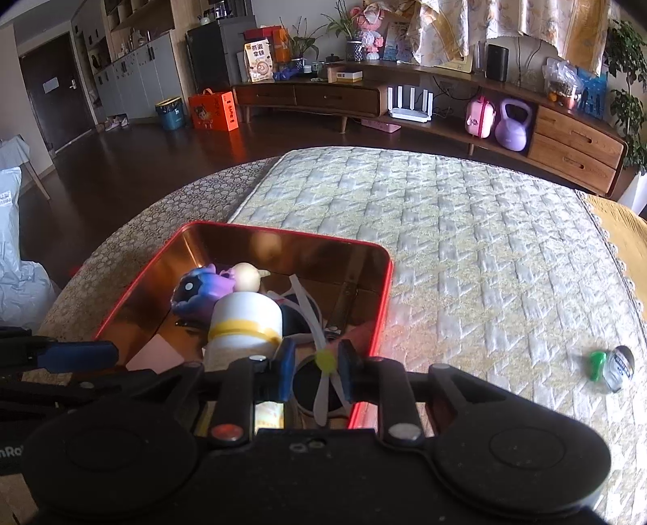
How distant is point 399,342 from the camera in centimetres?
22.4

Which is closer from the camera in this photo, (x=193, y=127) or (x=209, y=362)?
(x=209, y=362)

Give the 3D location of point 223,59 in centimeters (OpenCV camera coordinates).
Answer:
(-69.6, -159.9, 172.3)

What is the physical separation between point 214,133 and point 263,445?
2434 millimetres

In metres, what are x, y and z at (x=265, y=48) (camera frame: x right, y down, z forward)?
(-0.372, -1.632, 1.688)

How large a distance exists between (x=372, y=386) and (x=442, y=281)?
20.0 cm

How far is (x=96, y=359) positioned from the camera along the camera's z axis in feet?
0.481

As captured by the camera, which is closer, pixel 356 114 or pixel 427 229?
pixel 427 229

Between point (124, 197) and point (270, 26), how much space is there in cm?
158.6

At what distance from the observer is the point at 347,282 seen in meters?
0.245

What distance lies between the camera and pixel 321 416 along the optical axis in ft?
0.557

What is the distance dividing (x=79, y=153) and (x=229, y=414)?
4407 mm

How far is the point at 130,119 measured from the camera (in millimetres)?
2951

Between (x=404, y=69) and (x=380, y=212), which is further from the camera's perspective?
(x=404, y=69)

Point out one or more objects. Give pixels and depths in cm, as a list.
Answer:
- red tin (283,234): 22.9 cm
- white bottle (245,319): 16.1 cm
- pink tube (326,360): 13.2 cm

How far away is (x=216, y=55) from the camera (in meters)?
1.720

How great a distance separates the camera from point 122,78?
249.9 cm

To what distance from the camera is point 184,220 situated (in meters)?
0.377
